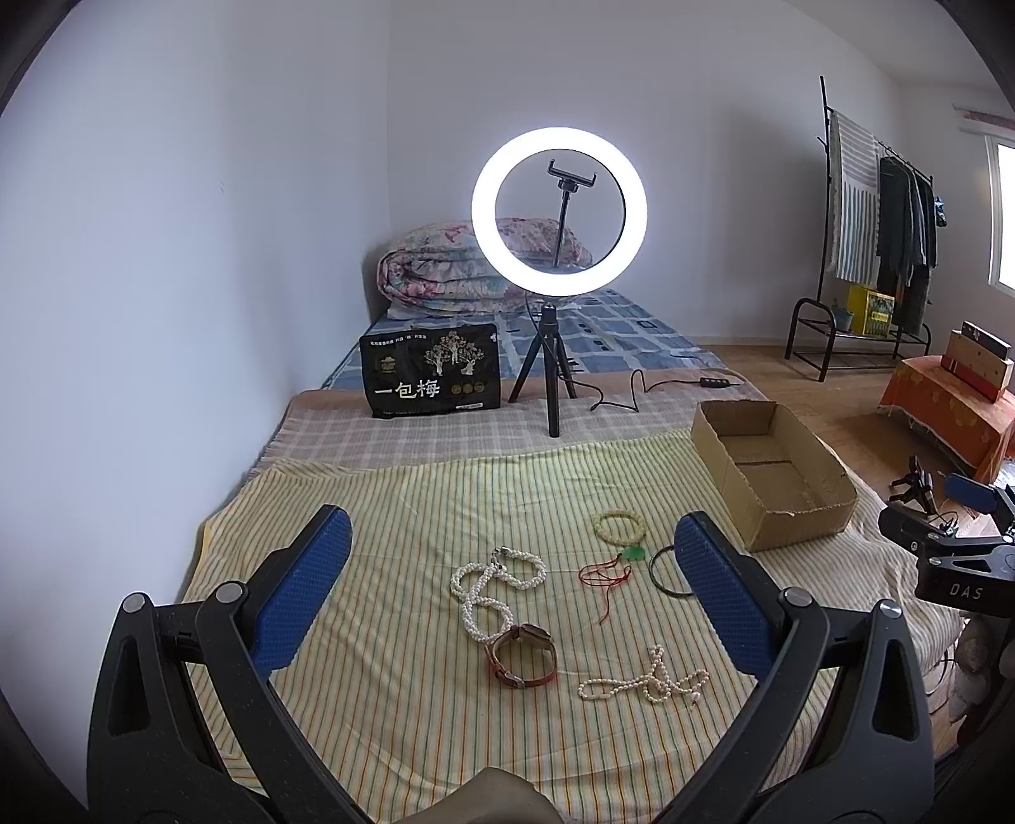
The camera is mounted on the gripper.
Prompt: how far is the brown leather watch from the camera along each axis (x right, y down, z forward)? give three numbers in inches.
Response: (0.4, 8.7, 11.2)

